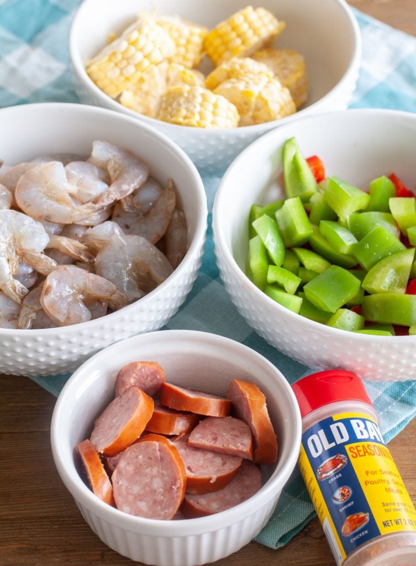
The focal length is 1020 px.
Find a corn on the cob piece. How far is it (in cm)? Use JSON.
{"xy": [130, 56], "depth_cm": 73.8}
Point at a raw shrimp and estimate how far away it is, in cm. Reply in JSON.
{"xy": [51, 195], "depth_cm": 63.3}
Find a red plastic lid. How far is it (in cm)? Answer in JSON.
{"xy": [328, 389], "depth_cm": 57.5}
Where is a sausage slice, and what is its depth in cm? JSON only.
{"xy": [150, 478], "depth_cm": 54.0}
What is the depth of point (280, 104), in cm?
72.8
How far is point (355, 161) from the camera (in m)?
0.716
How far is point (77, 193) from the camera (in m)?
0.648
